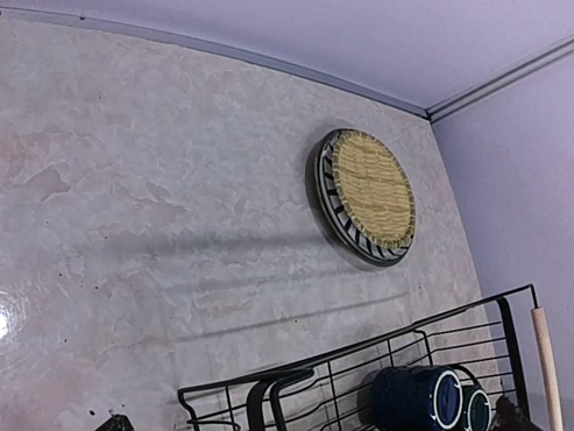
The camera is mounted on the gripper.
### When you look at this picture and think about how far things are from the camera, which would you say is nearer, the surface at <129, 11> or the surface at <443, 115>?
the surface at <129, 11>

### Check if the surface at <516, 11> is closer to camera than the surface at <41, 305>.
no

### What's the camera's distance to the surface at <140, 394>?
roughly 0.318 m

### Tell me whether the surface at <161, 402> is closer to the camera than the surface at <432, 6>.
yes

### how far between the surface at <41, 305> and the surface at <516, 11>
roughly 0.786 m

